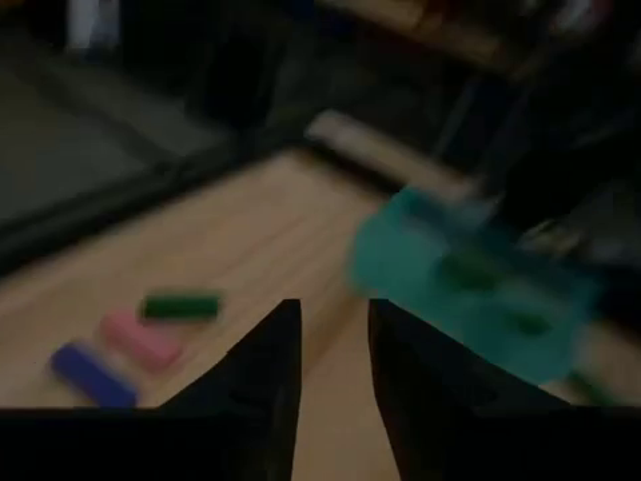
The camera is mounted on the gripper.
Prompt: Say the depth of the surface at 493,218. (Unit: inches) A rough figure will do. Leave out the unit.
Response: 24

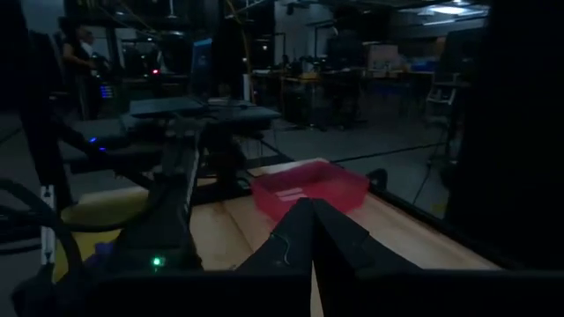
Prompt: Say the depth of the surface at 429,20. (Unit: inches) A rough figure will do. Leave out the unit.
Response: 202

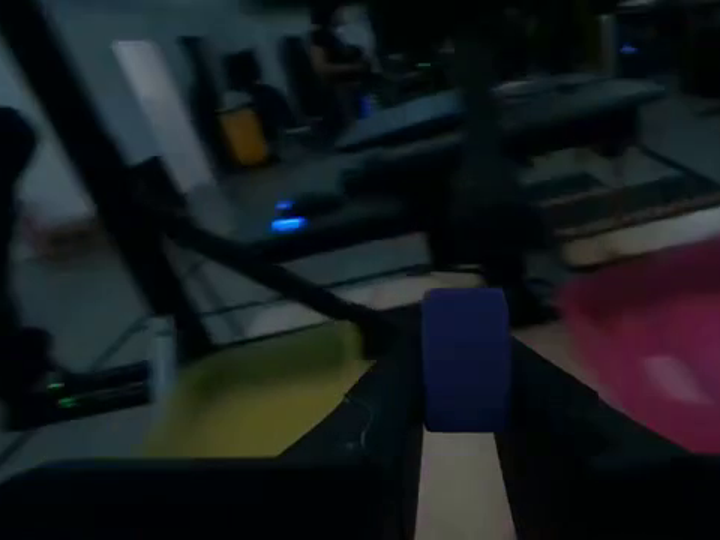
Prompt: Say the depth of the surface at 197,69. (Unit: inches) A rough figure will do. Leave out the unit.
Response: 203

